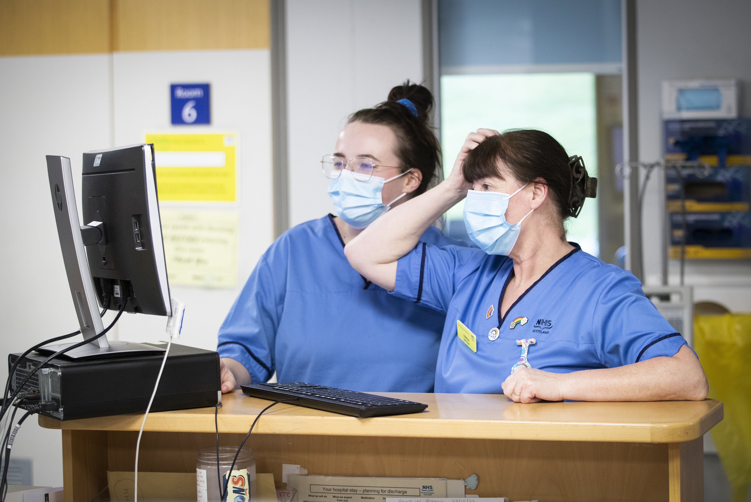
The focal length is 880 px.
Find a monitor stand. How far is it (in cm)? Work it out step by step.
Position in the image: (101, 351)
Opposite edges: (37, 351), (163, 350)
Size in the image = √((163 − 37)² + (351 − 350)²) = 126 px
Physical size ≈ 23.7 cm
Distance from the camera = focal length × physical size ÷ size in the image = 880 × 23.7 ÷ 126 = 165.5 cm
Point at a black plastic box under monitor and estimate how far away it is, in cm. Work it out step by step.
Position in the image: (122, 382)
Opposite edges: (13, 386), (220, 380)
Size in the image = √((220 − 13)² + (386 − 380)²) = 207 px
Physical size ≈ 37.6 cm
Distance from the camera = focal length × physical size ÷ size in the image = 880 × 37.6 ÷ 207 = 159.8 cm
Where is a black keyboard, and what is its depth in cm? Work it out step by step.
Position in the image: (333, 398)
Opposite edges: (242, 388), (426, 407)
Size in the image = √((426 − 242)² + (407 − 388)²) = 185 px
Physical size ≈ 33.7 cm
Distance from the camera = focal length × physical size ÷ size in the image = 880 × 33.7 ÷ 185 = 160.3 cm
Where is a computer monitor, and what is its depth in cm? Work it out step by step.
Position in the image: (111, 243)
Opposite edges: (107, 150), (114, 355)
Size in the image = √((114 − 107)² + (355 − 150)²) = 205 px
Physical size ≈ 38.7 cm
Distance from the camera = focal length × physical size ÷ size in the image = 880 × 38.7 ÷ 205 = 166.1 cm
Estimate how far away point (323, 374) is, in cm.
218.6
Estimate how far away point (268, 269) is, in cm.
226.3
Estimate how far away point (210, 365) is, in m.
1.670
